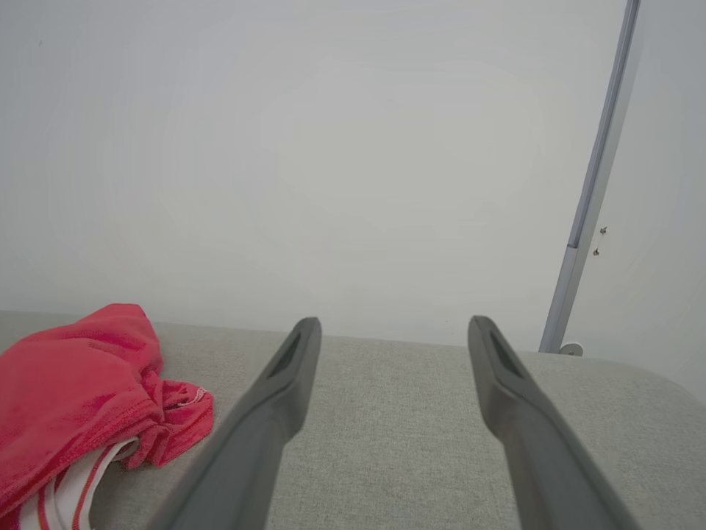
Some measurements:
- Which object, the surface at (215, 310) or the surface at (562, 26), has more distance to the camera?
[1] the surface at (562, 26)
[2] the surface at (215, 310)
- [2]
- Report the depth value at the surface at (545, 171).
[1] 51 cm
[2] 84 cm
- [1]
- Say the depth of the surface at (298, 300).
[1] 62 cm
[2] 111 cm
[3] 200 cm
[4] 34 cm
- [1]
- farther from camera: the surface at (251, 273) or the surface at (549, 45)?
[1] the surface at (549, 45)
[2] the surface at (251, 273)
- [2]
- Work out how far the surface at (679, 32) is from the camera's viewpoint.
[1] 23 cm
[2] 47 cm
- [2]
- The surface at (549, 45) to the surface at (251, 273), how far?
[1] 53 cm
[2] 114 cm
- [1]
